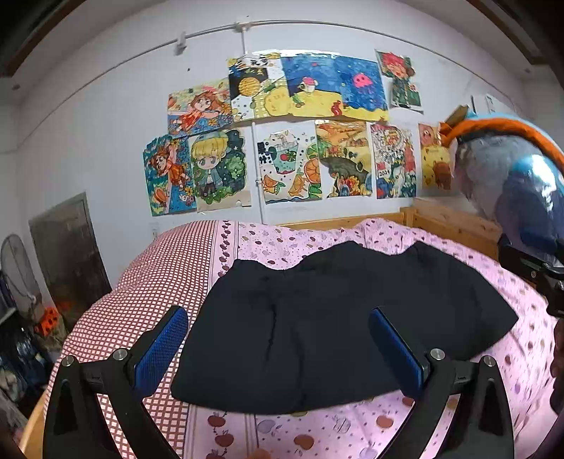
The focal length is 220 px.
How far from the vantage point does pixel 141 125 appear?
2.880 ft

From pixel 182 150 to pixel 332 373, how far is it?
3.436ft

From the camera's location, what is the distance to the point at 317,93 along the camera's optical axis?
86.9cm

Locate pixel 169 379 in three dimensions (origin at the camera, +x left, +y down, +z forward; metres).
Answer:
(0.144, 0.188, 0.203)

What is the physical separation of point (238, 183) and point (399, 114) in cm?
90.1

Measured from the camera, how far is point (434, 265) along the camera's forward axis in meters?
0.36

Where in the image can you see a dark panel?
(68,254)

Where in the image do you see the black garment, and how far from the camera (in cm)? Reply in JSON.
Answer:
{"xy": [339, 318], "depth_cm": 23.1}

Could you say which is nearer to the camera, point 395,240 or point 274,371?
point 274,371

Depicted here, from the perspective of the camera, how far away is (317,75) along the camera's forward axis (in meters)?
0.85

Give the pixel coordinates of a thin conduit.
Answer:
(244,41)

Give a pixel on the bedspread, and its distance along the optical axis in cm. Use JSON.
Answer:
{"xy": [147, 282], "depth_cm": 37.6}

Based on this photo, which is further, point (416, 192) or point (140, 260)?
point (416, 192)

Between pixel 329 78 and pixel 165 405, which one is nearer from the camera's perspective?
pixel 165 405

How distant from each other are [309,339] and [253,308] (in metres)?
0.09

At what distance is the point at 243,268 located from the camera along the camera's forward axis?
1.292 feet

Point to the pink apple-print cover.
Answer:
(353,428)

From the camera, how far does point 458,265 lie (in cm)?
32.5

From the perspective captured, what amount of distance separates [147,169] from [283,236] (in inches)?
31.58

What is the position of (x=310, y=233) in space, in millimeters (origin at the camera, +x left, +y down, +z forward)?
(-98, 12, 744)

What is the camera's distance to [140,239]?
3.374ft

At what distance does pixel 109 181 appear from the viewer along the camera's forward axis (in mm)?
945

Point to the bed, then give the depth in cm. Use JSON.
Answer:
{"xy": [452, 226], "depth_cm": 68.4}
